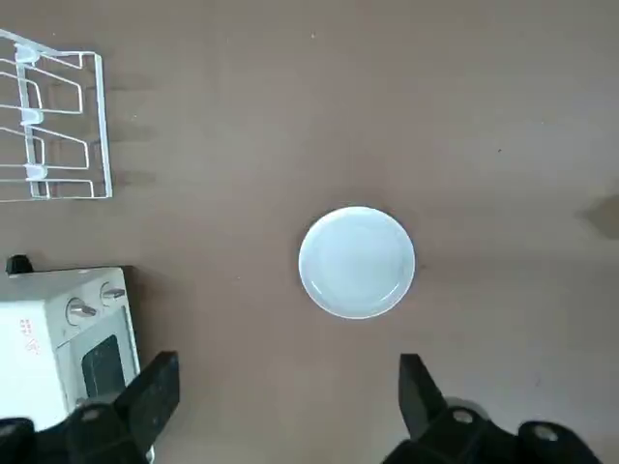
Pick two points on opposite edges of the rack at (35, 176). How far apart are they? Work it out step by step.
Actual span ≈ 23.6 cm
Edges: (56, 50), (56, 198)
Span in the image = 198 - 50 = 148 px
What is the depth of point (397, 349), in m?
0.645
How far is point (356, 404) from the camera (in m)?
0.667
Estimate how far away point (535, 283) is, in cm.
61.0
